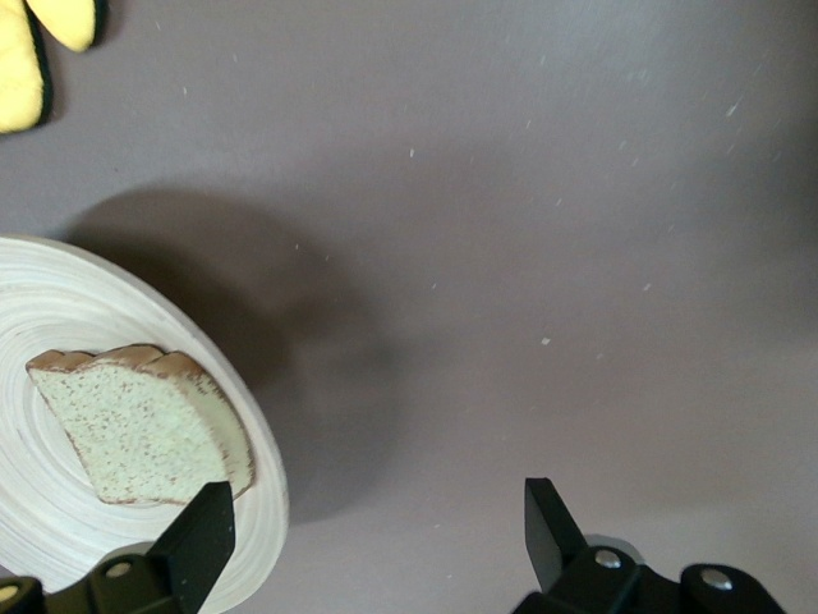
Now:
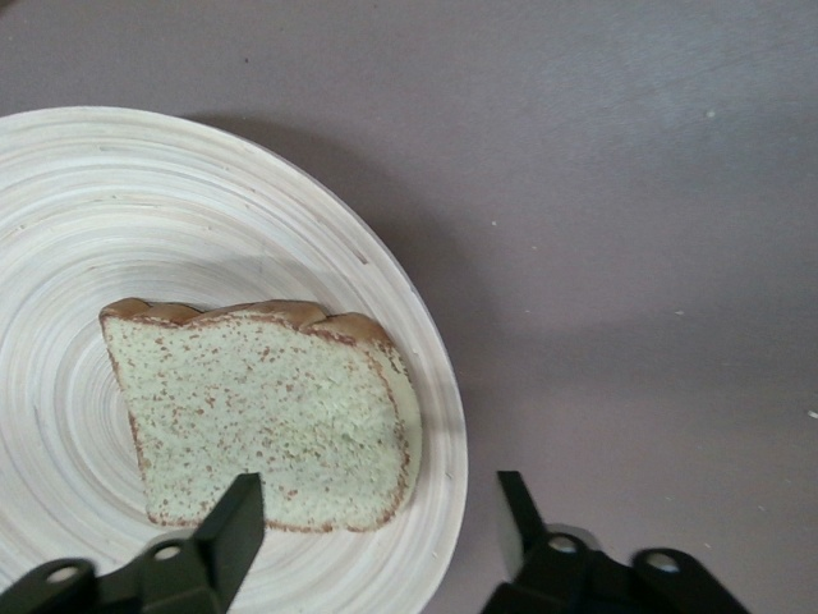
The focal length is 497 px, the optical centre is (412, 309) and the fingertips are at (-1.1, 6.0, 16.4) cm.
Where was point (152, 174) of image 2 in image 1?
[23, 272]
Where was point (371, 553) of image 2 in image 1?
[245, 518]
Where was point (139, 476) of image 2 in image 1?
[85, 472]
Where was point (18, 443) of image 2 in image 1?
[13, 453]
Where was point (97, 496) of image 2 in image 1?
[73, 485]
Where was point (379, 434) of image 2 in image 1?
[203, 437]
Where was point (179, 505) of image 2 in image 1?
[114, 490]
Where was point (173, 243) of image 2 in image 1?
[59, 312]
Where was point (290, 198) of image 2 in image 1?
[103, 282]
